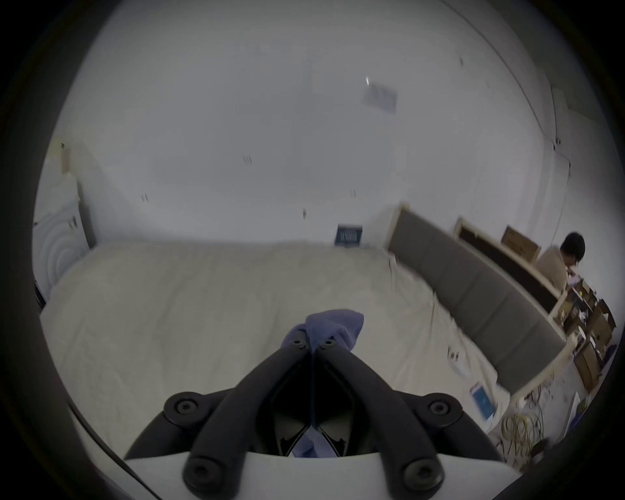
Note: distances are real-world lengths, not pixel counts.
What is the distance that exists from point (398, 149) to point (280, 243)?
0.966 metres

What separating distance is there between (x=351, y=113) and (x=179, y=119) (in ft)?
3.032

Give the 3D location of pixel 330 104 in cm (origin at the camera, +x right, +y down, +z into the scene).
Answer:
(9.4, -77.5, 77.5)

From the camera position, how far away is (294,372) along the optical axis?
2.82 inches

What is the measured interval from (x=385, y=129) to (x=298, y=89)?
553 mm

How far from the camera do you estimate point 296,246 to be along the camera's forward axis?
1.090m

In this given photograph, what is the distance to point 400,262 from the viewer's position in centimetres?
106.0

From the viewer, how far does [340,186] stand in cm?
104.6

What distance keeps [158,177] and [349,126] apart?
112.1 cm

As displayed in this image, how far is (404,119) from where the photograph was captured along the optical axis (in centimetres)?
87.0

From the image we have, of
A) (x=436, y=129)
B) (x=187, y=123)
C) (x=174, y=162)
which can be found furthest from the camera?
(x=436, y=129)

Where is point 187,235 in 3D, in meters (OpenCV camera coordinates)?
(-0.781, -0.094, 0.980)

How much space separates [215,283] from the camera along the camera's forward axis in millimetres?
724

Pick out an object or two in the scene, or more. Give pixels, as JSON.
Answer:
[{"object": "blue cloth", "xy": [332, 327]}]

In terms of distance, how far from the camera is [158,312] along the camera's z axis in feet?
1.690

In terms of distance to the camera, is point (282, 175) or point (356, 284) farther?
point (282, 175)

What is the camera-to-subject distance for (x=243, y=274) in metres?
0.804

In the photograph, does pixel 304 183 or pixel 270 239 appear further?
pixel 270 239
